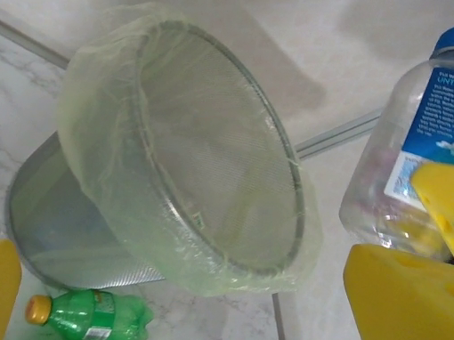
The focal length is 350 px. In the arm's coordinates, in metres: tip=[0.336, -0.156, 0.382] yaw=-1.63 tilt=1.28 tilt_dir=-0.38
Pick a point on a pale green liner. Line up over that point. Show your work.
Pale green liner: at (117, 171)
Where the gripper would land: left of the picture
Gap right in the picture: about 0.053 m
Gap up in the picture: about 0.103 m
Picture right, in the arm's axes = (cos(yaw), sin(yaw)) = (cos(-1.63), sin(-1.63)) = (-0.059, -0.998)
Picture up, in the arm's axes = (-sin(yaw), cos(yaw)) = (0.998, -0.059)
Move = gap right * picture right + gap up * picture up = 0.053 * (-0.059, -0.998) + 0.103 * (0.998, -0.059) = (0.100, -0.059) m
New position = tip + move = (0.336, -0.156) + (0.100, -0.059) = (0.436, -0.215) m
Distance to move = sqrt(0.100^2 + (-0.059)^2) = 0.116 m
Already lined up (within 0.02 m)? 0.116 >= 0.02, so no
